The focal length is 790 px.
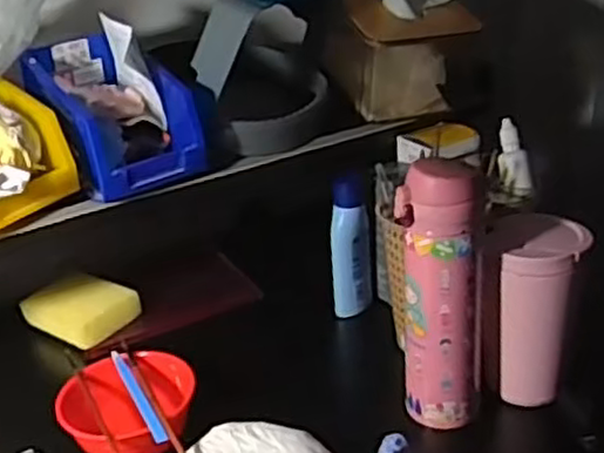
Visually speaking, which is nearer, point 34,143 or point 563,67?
point 34,143

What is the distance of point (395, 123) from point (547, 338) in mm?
291

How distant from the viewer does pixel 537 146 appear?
1.165 meters

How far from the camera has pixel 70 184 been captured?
660mm

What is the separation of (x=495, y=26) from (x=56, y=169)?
747 mm

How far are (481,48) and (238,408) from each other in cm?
69.8

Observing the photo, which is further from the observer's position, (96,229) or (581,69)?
(581,69)

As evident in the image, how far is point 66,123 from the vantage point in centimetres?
67.5

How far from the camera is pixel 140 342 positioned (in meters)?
0.804

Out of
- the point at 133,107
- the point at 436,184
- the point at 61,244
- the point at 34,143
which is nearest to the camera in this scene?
the point at 436,184

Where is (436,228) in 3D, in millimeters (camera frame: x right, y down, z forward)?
(100, 1, 583)

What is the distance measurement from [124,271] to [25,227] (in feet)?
0.713

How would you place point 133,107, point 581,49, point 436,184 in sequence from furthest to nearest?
point 581,49 > point 133,107 > point 436,184

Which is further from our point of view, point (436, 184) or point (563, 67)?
point (563, 67)

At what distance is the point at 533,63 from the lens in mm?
1127

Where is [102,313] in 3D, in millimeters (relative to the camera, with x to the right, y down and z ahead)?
(-199, 87, 786)

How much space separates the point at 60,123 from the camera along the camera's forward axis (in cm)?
67.0

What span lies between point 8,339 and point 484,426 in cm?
47.7

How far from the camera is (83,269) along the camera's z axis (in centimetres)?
84.7

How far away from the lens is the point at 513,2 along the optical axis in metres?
1.120

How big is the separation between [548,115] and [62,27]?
685 mm

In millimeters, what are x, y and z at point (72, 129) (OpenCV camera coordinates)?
(-196, -82, 671)

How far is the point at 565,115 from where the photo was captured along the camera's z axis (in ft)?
3.646
